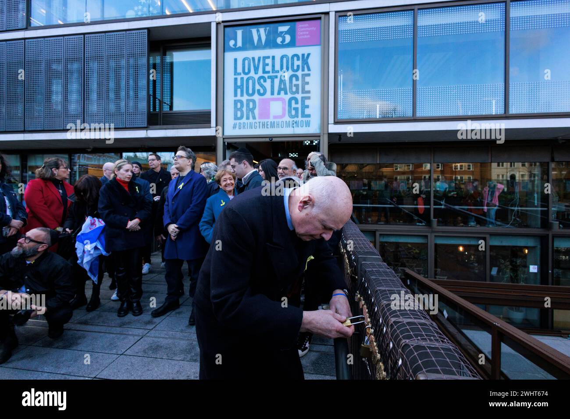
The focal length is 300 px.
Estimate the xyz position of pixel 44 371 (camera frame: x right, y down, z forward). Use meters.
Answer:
(-2.51, 1.69, 3.10)

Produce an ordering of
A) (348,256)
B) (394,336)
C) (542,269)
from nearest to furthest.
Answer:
(394,336), (348,256), (542,269)

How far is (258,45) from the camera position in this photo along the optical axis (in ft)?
26.4

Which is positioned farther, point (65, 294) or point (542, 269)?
point (542, 269)

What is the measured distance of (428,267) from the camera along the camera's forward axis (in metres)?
8.84

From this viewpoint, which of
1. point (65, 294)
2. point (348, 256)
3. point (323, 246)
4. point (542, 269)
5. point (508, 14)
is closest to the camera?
point (323, 246)

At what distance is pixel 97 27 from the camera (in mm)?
8773

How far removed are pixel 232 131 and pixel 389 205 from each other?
17.2 ft

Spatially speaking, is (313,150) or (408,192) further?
(313,150)

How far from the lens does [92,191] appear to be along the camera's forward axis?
189 inches

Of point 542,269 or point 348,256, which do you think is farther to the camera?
point 542,269

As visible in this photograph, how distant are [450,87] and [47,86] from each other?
11.5 m

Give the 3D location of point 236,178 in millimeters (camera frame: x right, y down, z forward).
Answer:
(-758, -487, 4656)

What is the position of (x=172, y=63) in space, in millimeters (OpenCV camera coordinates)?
(-3633, -4698, 9570)

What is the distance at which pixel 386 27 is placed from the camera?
302 inches

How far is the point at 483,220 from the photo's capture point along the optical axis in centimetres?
887

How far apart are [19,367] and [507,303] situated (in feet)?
29.5

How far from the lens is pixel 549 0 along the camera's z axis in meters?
7.21

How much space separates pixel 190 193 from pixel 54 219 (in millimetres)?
2559

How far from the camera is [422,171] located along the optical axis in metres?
9.06

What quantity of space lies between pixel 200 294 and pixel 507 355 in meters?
2.63

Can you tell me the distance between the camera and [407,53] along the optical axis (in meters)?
7.62

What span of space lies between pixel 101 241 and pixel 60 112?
6808mm
